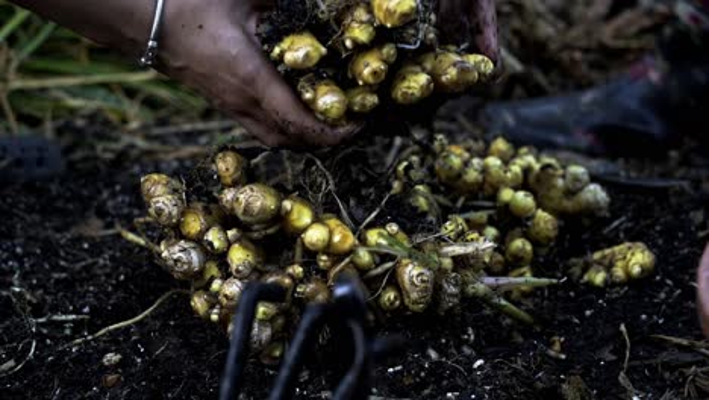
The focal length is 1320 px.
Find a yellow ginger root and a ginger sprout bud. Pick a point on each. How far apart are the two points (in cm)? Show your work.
Yellow ginger root: at (620, 264), depth ~ 101.5 cm
Ginger sprout bud: at (299, 50), depth ~ 87.1 cm
Gap in the image plane ~ 28.3 cm
Depth gap = 101.5 - 87.1 = 14.4 cm
Distance = sqrt(gap in the image plane**2 + depth gap**2) = sqrt(28.3**2 + 14.4**2) = 31.8 cm
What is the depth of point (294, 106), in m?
0.88
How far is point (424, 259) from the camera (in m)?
0.90
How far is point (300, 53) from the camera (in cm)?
87.1
